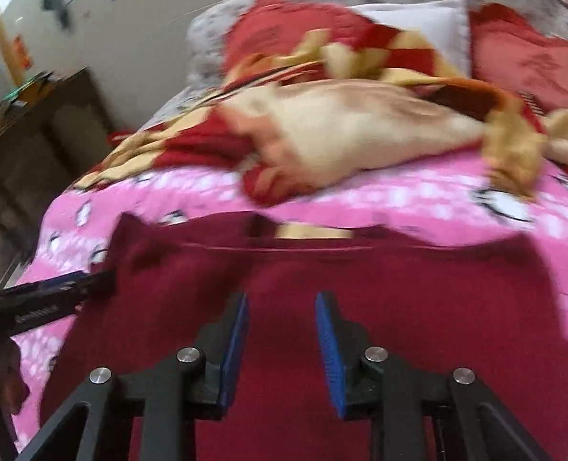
Give me the range from the camera to the spot at <39, 218>. Use millimeters. Digits only. -> 1786
Find the depth of the spot at <260, 453>. Use millimeters. Digits only. -> 116
How much distance separates the camera from the spot at <428, 125>? Use millimeters. Digits only. -> 226
Next: the spot at <476, 104> or the spot at <315, 61>, which is closer to the camera? -> spot at <476, 104>
Say how far the spot at <260, 453> is from the spot at <68, 208>. Use millimeters. Digits only. -> 446
Let me know how far beyond the spot at <68, 208> the spot at <482, 56> sits along the viewing direction. Use millimeters. Digits only. -> 83
